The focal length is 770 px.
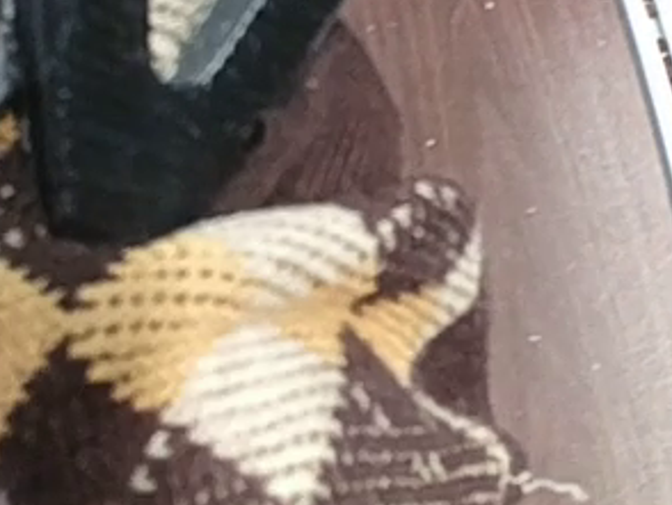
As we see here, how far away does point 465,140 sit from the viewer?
39.5 centimetres

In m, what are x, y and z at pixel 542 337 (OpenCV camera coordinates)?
(0.101, 0.042, 0.368)

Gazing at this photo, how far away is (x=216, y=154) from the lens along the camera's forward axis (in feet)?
0.23

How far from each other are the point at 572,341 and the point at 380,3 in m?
0.21

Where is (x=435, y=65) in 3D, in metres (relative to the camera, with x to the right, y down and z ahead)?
(0.054, -0.102, 0.408)

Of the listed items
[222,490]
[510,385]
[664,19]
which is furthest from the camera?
[664,19]

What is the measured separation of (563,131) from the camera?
38.8 cm

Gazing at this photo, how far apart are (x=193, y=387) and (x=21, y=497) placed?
0.01 metres

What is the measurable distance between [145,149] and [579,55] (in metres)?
0.38

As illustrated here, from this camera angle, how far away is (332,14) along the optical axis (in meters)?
0.07

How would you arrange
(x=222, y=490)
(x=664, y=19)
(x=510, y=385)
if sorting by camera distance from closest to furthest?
(x=222, y=490) < (x=510, y=385) < (x=664, y=19)

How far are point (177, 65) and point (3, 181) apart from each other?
2.0cm

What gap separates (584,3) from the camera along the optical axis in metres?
0.40

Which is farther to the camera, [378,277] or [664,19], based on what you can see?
[664,19]

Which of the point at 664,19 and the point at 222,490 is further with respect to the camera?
the point at 664,19

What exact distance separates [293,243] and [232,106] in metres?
0.02

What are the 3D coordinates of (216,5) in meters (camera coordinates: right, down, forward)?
(-0.012, -0.024, 0.072)

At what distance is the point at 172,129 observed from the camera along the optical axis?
0.07 meters

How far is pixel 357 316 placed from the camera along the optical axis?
0.210 ft

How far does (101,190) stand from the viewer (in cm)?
6.1

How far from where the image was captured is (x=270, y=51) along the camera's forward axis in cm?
7.1

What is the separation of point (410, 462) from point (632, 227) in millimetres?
346
